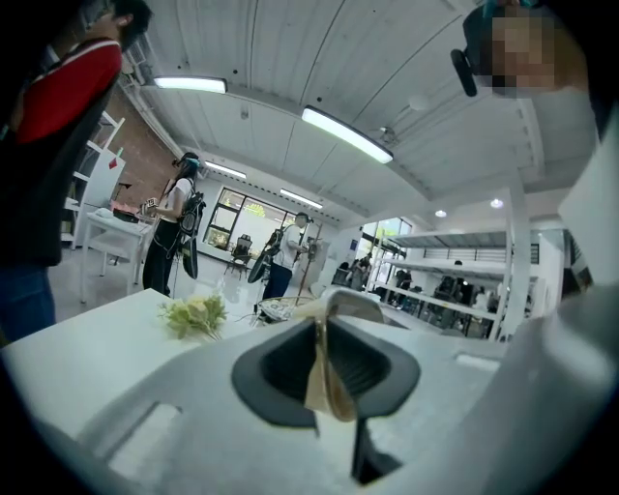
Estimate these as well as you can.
Check which of the spot at pixel <248, 202> and the spot at pixel <387, 130> is farther from the camera. Checking the spot at pixel <248, 202> against the spot at pixel <387, 130>, the farther from the camera turns out to be the spot at pixel <248, 202>.
Which sits in front relative to the camera, the spot at pixel <303, 126> or the spot at pixel <316, 267>? When the spot at pixel <303, 126> and the spot at pixel <316, 267> are compared by distance to the camera, the closer is the spot at pixel <303, 126>.
distance from the spot at pixel <387, 130> to the spot at pixel <357, 141>? The estimated distance from the spot at pixel <357, 141> to the spot at pixel <387, 130> is 1.2 ft.
Distance of the spot at pixel <349, 155> from the lens? The distance from the camera to the spot at pixel <349, 155> is 7.0 ft.
Let me know the depth of the spot at pixel <357, 141>. The camera's distance to the spot at pixel <357, 141> comes out to 4.7 ft.
how far between the spot at pixel <248, 202> and the spot at pixel <286, 134> The real-world distance between the spot at pixel <248, 202> and the spot at pixel <286, 134> is approximately 9.1 ft.
Give the depth of the spot at pixel <286, 134> relative to the camera. Judging by eye, the spot at pixel <286, 134> is 6.6 ft from the camera.
